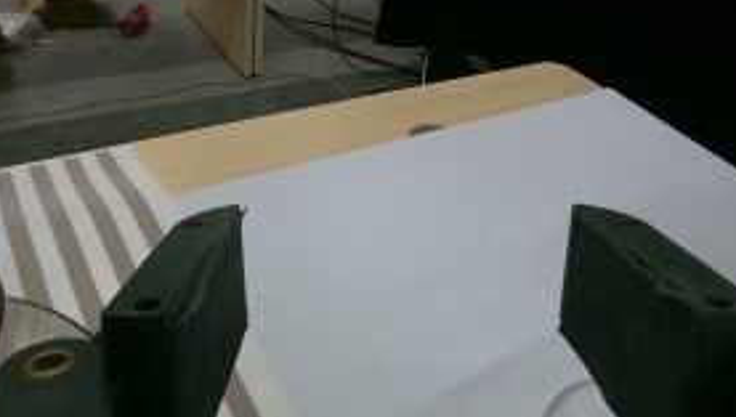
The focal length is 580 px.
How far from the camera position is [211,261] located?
83 millimetres

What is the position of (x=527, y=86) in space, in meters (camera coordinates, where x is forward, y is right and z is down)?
(0.620, 0.171, -0.131)

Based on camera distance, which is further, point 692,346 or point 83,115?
point 83,115

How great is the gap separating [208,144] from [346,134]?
4.58 inches

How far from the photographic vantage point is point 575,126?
20.55 inches

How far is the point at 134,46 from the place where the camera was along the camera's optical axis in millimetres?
1913

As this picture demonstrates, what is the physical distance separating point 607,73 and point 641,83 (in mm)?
93

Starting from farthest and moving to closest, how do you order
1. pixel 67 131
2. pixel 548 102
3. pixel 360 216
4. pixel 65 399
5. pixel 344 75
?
pixel 344 75
pixel 67 131
pixel 548 102
pixel 360 216
pixel 65 399

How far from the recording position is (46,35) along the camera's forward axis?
187.0 centimetres

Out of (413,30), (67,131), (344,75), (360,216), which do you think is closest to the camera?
(360,216)

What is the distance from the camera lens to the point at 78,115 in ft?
5.151

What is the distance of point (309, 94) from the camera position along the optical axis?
72.26 inches

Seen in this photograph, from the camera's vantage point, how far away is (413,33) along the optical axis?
1729 millimetres

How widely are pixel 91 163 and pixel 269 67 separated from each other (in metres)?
1.583

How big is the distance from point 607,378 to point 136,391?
6.8 cm

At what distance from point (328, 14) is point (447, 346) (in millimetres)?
2185

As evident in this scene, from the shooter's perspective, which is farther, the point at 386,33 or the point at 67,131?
the point at 386,33

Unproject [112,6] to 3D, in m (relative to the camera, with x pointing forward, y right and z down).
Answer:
(2.110, -0.947, -0.750)

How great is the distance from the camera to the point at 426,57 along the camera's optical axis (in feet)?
5.726

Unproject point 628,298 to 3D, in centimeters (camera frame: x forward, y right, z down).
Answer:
(8.3, 3.7, 1.3)

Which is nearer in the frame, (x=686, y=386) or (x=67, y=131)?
(x=686, y=386)

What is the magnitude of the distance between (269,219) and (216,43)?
177.3 cm

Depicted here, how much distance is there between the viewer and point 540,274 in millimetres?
369
